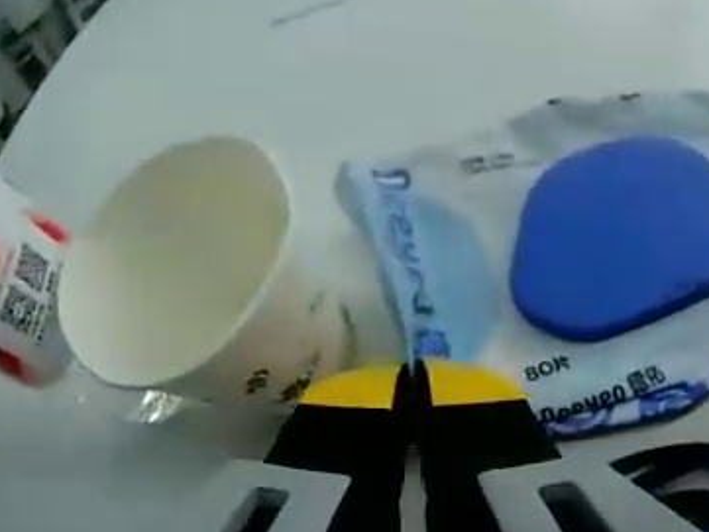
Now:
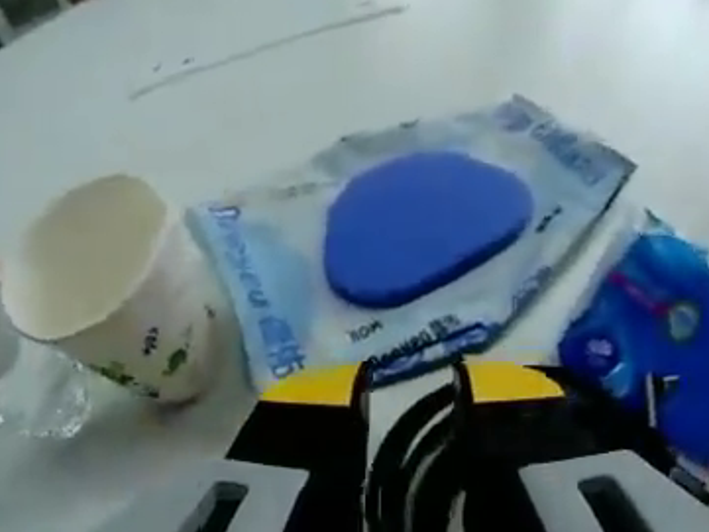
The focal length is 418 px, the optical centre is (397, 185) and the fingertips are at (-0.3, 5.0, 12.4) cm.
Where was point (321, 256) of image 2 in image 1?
[508, 259]
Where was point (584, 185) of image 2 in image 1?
out of view
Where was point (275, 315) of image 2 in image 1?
[439, 327]
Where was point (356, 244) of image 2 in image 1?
[553, 250]
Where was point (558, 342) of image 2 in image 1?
out of view
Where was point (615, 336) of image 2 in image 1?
out of view
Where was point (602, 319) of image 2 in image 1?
out of view
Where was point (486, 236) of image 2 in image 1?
[708, 268]
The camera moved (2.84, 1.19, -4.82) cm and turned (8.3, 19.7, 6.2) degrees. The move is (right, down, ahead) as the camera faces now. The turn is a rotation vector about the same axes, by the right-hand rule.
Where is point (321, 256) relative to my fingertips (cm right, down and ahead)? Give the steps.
Match in image 1: (508, 259)
Lens distortion: small
With the camera's turn undone = (508, 259) rotated by (-8.3, -19.7, -6.2) degrees = (374, 315)
Disparity in y = 315 − 256 = 59 px
Pixels from centre = 315 − 185 = 130 px
Depth = (focal length × move down − pixels from centre × move ahead) ÷ disparity = (418 × 1.19 − 130 × (-4.82)) ÷ 59 = (497.42 − (-626.6)) ÷ 59 = 1124.02 ÷ 59 = 19.1 cm
Right of the camera ≈ -3.6 cm
Down from the camera ≈ 3.3 cm
From the fingertips = (right, down, depth) − fingertips = (-3.6, 3.3, 19.1) − (-0.3, 5.0, 12.4) = (-3.3, -1.7, 6.7) cm
Between the fingers? no
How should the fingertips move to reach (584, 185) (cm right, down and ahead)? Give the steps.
Match in image 1: out of view, so can't triangulate
Depth by eye ≈ 21.1 cm
Right of the camera ≈ 10.1 cm
Down from the camera ≈ 0.0 cm
From the fingertips = (right, down, depth) − fingertips = (10.1, 0.0, 21.1) − (-0.3, 5.0, 12.4) = (10.4, -5.0, 8.7) cm
Between the fingers? no
